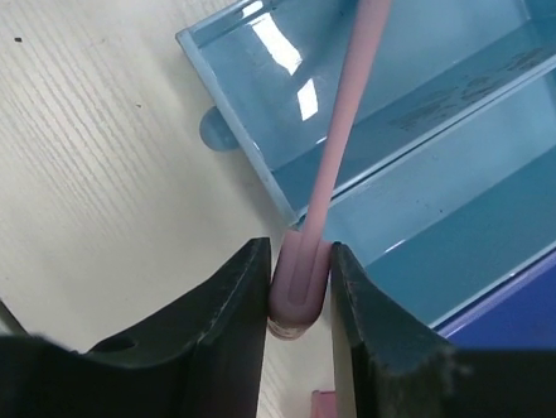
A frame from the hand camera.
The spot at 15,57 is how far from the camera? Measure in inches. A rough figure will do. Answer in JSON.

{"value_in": 9}

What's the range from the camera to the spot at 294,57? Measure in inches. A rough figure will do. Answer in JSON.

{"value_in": 9}

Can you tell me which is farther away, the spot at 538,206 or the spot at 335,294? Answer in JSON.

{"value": "spot at 538,206"}

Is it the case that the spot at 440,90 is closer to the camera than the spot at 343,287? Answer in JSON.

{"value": false}

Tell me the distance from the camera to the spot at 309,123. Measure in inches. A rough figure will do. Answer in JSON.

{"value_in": 10}

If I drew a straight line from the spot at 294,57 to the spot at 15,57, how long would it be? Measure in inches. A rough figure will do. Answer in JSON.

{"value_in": 5}

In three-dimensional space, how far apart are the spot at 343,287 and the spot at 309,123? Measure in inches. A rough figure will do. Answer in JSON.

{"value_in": 6}

